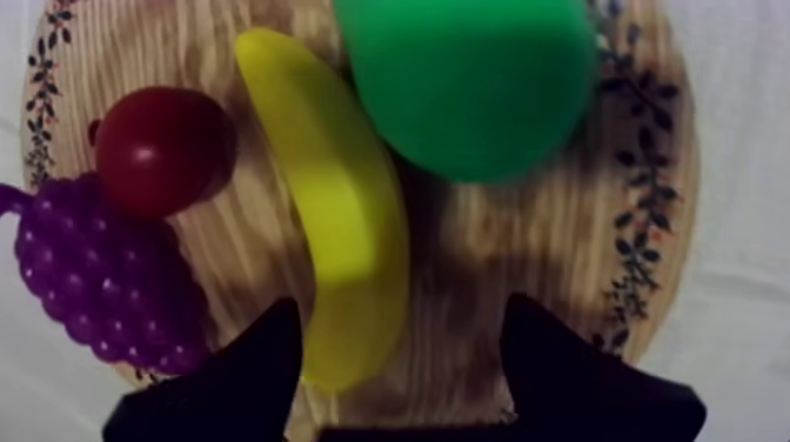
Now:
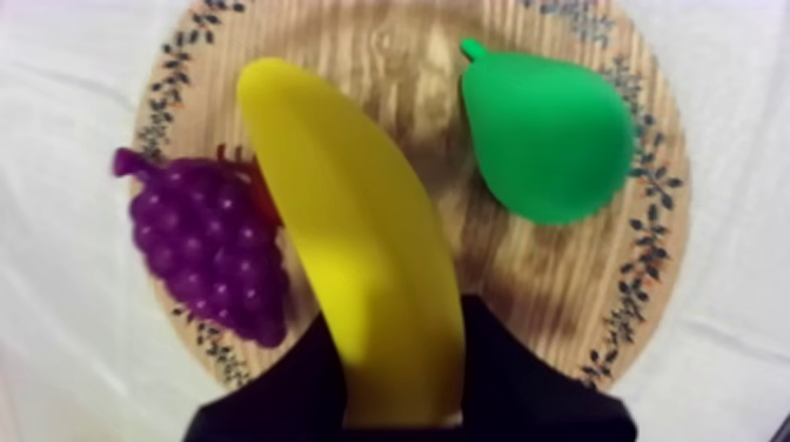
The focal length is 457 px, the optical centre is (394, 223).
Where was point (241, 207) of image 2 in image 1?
[118, 225]
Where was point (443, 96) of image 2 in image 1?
[328, 31]
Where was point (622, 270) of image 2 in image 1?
[618, 224]
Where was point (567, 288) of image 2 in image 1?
[546, 256]
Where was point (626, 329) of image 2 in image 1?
[635, 302]
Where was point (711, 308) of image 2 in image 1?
[741, 253]
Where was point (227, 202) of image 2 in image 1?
[101, 223]
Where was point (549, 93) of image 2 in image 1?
out of view
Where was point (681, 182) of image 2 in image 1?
[676, 90]
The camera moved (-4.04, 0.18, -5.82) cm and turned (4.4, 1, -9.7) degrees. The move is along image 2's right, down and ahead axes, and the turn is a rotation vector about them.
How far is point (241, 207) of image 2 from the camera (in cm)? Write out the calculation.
In image 1: (118, 225)
Lens distortion: too large to triangulate
Depth by eye ≈ 22.1 cm
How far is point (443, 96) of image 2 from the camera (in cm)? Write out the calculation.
In image 1: (328, 31)
Lens distortion: too large to triangulate
Depth by eye ≈ 22.3 cm
